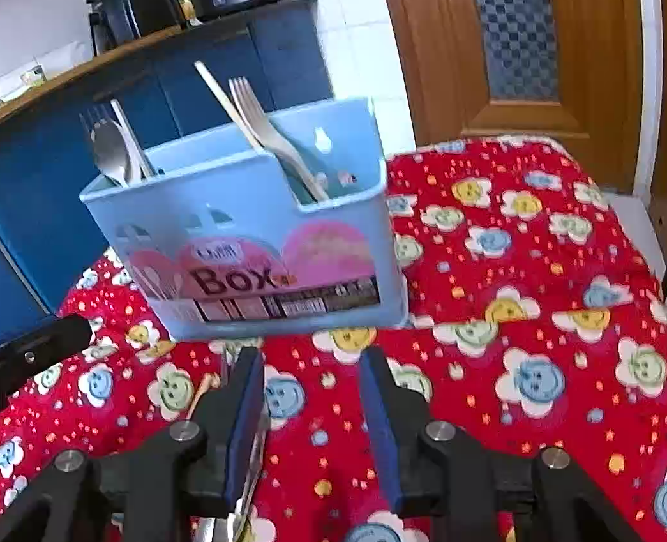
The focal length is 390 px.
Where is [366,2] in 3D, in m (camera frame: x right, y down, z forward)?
(0.127, -0.922, 1.121)

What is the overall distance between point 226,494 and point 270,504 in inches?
5.25

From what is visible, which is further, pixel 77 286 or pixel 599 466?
pixel 77 286

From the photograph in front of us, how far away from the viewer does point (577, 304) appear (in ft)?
0.763

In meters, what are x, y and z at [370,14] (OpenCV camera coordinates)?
(0.142, -0.887, 1.146)

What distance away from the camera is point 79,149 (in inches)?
22.94

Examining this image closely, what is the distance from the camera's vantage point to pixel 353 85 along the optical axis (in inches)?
53.72

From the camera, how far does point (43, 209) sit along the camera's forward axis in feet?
1.771

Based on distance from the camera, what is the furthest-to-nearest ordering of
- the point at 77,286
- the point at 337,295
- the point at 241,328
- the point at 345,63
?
the point at 345,63 → the point at 77,286 → the point at 241,328 → the point at 337,295

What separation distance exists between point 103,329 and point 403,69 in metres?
1.261

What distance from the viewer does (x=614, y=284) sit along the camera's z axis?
23.1cm

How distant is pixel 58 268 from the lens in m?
0.582

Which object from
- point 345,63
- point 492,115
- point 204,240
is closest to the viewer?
point 204,240

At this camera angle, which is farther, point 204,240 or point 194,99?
point 194,99

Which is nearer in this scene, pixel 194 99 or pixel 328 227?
pixel 328 227

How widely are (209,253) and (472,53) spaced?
1243 mm

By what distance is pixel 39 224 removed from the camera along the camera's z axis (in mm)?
536

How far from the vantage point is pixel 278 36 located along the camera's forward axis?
3.474 ft

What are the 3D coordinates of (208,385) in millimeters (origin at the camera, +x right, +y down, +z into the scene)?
(-79, 74, 233)

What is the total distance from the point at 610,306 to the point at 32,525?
0.286 m

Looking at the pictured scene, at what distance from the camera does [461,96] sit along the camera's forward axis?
120.9 cm

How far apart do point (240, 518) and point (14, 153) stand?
2.134 ft

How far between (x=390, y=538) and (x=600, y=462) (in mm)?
107
